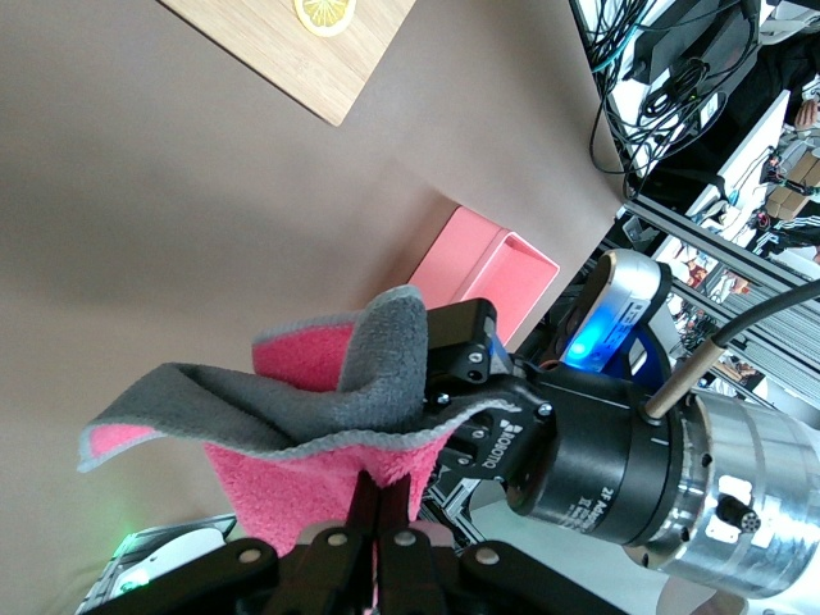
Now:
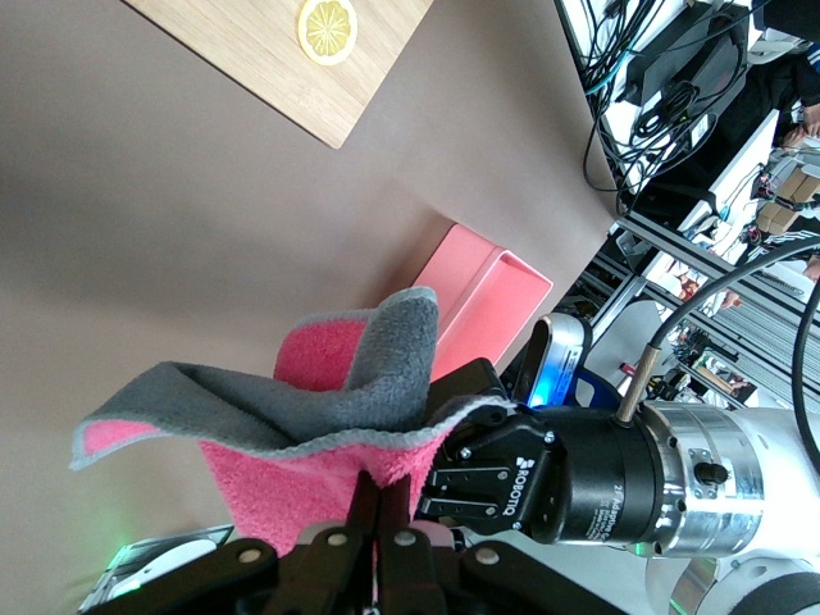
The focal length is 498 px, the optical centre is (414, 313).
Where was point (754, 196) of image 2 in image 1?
[763, 180]
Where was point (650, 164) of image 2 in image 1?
[658, 146]
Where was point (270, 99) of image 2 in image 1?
[267, 72]
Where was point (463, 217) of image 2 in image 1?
[467, 199]
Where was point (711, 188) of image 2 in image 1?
[720, 172]
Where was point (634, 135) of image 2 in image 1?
[642, 115]
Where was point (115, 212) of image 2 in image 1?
[109, 190]
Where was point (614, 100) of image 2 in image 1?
[621, 78]
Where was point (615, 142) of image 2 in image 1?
[622, 123]
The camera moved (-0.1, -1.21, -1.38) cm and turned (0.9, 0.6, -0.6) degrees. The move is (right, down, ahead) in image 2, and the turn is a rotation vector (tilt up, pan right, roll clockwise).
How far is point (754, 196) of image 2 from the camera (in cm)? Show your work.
Match in image 1: (763, 180)
Lens distortion: small
Corrected for the turn = (763, 180) rotated by (-0.9, -0.6, 0.6) degrees = (755, 193)
Disparity in y = 193 − 196 = -3 px, too small to triangulate
Depth ≈ 240.8 cm
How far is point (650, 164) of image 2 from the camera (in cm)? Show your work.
Match in image 1: (658, 146)
Lens distortion: small
Corrected for the turn = (658, 146) rotated by (-0.9, -0.6, 0.6) degrees = (652, 158)
Disparity in y = 158 − 164 = -6 px, too small to triangulate
Depth ≈ 120.8 cm
